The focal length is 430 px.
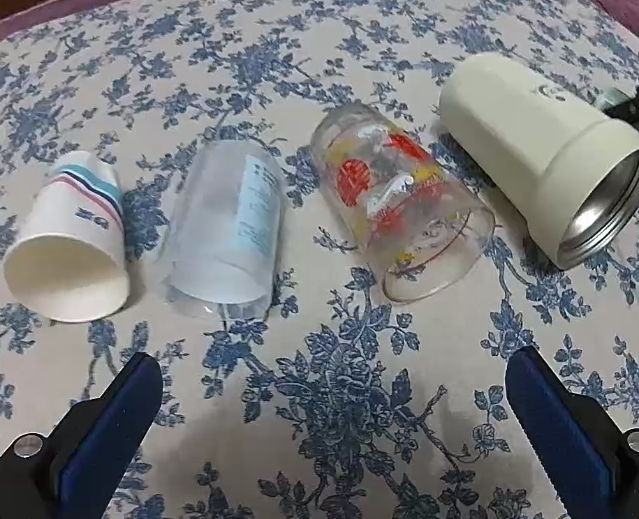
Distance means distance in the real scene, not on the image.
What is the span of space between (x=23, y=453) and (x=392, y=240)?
16.6cm

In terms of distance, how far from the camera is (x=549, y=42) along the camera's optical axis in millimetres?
406

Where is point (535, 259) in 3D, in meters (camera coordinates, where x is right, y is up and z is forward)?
(0.132, -0.001, 0.240)

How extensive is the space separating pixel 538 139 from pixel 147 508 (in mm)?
271

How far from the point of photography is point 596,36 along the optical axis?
43.1cm

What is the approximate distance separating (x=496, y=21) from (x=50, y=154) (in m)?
0.505

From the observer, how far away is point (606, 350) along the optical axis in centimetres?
20.2

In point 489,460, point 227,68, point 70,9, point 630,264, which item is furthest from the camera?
point 70,9

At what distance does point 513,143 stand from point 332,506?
0.682ft

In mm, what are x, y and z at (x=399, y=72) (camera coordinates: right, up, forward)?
(71, 167, 353)

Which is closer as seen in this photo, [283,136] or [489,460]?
[489,460]

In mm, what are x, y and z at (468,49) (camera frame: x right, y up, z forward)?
(153, 214, 384)

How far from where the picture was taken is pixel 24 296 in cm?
19.7

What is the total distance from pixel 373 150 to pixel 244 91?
0.176 metres

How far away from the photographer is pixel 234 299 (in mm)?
223

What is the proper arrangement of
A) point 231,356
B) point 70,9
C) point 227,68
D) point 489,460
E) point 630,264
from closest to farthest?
point 489,460
point 231,356
point 630,264
point 227,68
point 70,9

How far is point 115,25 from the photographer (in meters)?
0.451

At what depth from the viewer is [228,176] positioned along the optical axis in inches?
8.26

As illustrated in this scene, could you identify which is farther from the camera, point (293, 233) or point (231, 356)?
point (293, 233)

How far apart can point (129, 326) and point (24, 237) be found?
77mm

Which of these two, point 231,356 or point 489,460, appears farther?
point 231,356

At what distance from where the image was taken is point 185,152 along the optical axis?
300 millimetres

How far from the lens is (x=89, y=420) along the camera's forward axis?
0.266 ft
